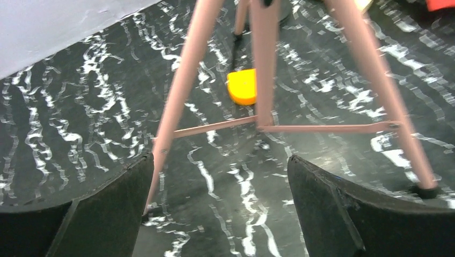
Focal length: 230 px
1. Hey, the gripper's getting a bit close to the pink leg at column 264, row 22 — which way should it scoot sideways to back off?
(1) left
(2) right
(1)
2. With a reach of 0.037 m from the fingertips, would the gripper be able to touch the tripod leg at column 203, row 10 without moving the arm?
(1) No
(2) Yes
(1)
3. If the gripper moves 0.1 m straight forward, do its fingertips undershoot the position level with the pink leg at column 264, row 22?
(1) No
(2) Yes
(1)
